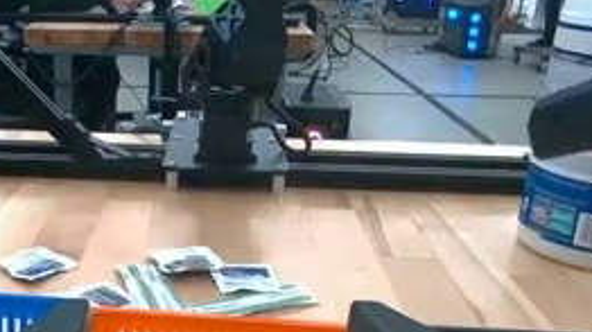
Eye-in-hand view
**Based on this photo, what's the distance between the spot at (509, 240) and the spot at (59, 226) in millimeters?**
381 mm.

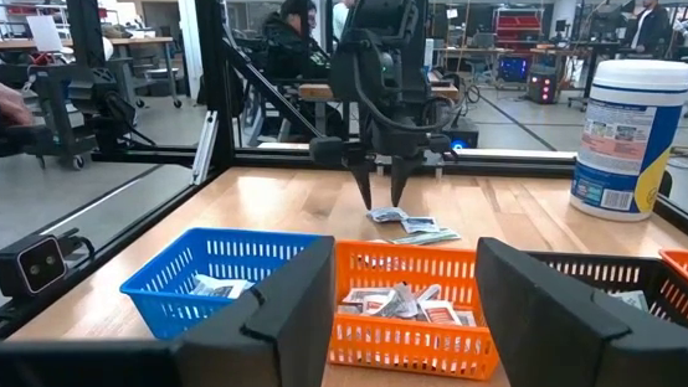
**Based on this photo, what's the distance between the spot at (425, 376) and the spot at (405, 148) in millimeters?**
250 mm.

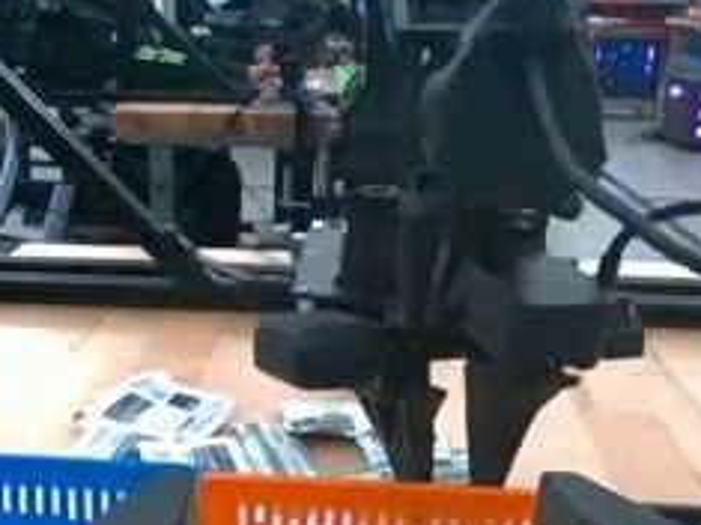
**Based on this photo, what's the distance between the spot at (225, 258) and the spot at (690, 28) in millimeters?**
3826 mm.

